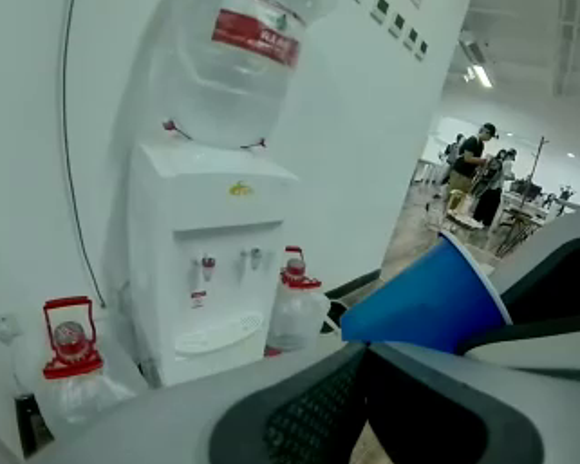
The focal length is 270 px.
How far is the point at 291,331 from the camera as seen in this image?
88.6cm

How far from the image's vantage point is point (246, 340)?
690 mm

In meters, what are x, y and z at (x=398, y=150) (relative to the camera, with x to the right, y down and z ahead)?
(0.554, -0.428, 1.302)

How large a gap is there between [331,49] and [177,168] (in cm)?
66.8

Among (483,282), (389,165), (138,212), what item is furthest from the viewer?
(389,165)

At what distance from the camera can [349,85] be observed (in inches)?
35.23

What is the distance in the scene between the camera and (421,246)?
262.4 cm

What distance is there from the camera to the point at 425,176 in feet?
13.553

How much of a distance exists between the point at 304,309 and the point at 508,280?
0.813 metres

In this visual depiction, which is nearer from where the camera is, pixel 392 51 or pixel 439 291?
pixel 439 291

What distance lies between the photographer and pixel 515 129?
3.770 meters

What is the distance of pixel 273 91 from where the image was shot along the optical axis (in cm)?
50.1

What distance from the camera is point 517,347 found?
78 millimetres

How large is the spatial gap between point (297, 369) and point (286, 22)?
0.528 m

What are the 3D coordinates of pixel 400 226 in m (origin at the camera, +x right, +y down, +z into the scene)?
(1.262, -0.054, 2.972)

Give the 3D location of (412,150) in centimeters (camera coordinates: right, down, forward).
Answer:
(68.8, -46.8, 140.3)

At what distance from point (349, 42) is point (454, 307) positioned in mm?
985

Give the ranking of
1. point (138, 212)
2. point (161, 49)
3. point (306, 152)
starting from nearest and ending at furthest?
point (161, 49)
point (138, 212)
point (306, 152)

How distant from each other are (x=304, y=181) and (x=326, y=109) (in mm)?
268

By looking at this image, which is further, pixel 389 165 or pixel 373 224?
pixel 373 224

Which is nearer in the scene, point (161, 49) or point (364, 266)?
point (161, 49)

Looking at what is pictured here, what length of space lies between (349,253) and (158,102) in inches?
46.44

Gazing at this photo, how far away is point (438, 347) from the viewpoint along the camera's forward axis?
0.105 m
